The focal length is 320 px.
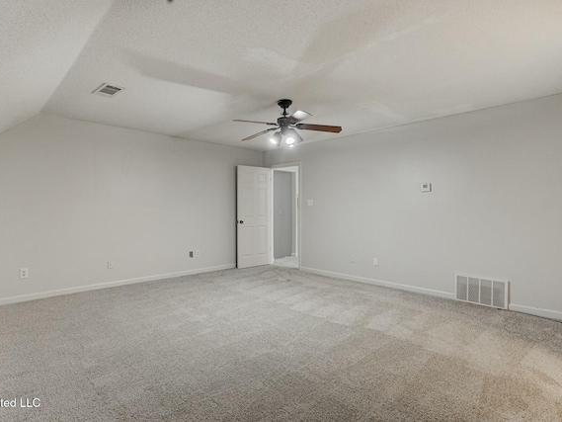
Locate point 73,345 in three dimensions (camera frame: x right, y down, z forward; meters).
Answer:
(-1.88, 1.22, 2.85)

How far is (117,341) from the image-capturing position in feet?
9.68

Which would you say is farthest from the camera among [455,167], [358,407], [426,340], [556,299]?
[455,167]

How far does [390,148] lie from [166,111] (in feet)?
11.1

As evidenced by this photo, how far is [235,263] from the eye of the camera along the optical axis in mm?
6611

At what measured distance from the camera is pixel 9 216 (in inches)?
158

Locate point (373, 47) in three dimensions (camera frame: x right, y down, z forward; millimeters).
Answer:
(733, -1291, 2579)

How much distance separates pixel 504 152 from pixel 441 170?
73cm

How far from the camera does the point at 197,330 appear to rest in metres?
3.23

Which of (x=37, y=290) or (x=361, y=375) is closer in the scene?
(x=361, y=375)

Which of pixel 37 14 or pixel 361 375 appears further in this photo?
pixel 361 375

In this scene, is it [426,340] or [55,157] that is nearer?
[426,340]

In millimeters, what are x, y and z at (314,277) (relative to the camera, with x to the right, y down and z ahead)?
(595, 1185, 5783)

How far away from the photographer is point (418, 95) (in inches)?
146

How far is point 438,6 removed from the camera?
2.06 metres

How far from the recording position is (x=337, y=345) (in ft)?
9.68

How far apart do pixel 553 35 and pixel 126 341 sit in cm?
429

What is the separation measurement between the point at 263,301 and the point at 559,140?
3.93 metres

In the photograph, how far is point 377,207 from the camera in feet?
17.3

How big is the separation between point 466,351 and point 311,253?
350cm

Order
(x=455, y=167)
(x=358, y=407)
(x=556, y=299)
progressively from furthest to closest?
(x=455, y=167)
(x=556, y=299)
(x=358, y=407)

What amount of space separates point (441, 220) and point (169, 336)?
12.5ft

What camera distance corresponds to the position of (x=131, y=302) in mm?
4119
